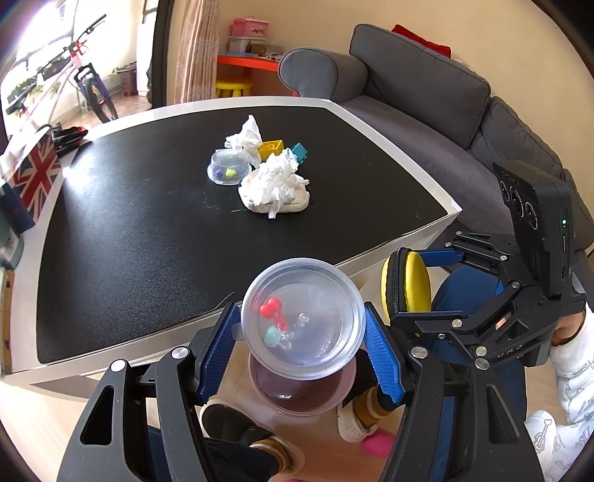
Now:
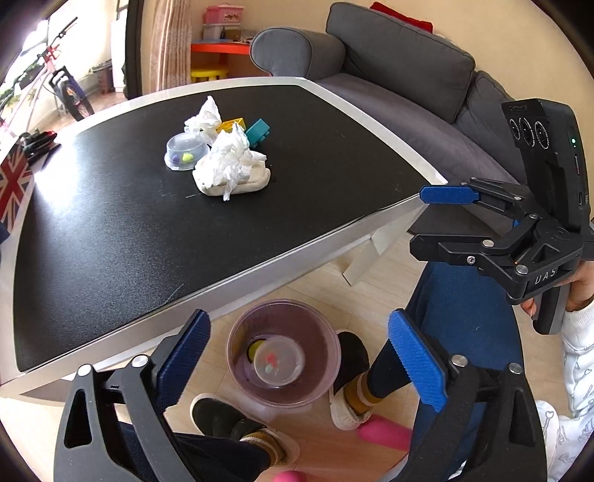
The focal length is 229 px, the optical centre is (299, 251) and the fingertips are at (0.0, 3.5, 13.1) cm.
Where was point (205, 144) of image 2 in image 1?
[248, 162]
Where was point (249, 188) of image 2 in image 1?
[292, 208]
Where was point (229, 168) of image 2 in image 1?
[277, 190]
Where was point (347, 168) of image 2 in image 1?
[374, 196]
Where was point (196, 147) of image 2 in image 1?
[240, 165]
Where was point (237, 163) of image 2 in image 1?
[284, 186]
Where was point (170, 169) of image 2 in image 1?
[214, 183]
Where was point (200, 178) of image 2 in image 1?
[247, 195]
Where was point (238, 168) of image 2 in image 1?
[285, 190]
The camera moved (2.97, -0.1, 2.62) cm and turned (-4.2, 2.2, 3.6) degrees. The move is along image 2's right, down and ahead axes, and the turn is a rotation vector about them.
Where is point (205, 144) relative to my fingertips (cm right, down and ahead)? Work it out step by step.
Match in image 1: (248, 162)
Lens distortion: too large to triangulate
Depth by eye ≈ 25.8 cm
Right of the camera ≈ -12.4 cm
Down from the camera ≈ -14.1 cm
Offset = (right, down, depth) − fingertips = (-12.4, -14.1, 25.8) − (0.0, 3.5, 13.1) = (-12.4, -17.6, 12.7) cm
If I closed now, would that point be between the fingertips? no
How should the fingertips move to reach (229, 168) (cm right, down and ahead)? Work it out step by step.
Match in image 1: (277, 190)
Lens distortion: too large to triangulate
Depth by eye ≈ 19.8 cm
Right of the camera ≈ -6.6 cm
Down from the camera ≈ -7.8 cm
Offset = (right, down, depth) − fingertips = (-6.6, -7.8, 19.8) − (0.0, 3.5, 13.1) = (-6.6, -11.3, 6.7) cm
If I closed now, would that point be between the fingertips? no
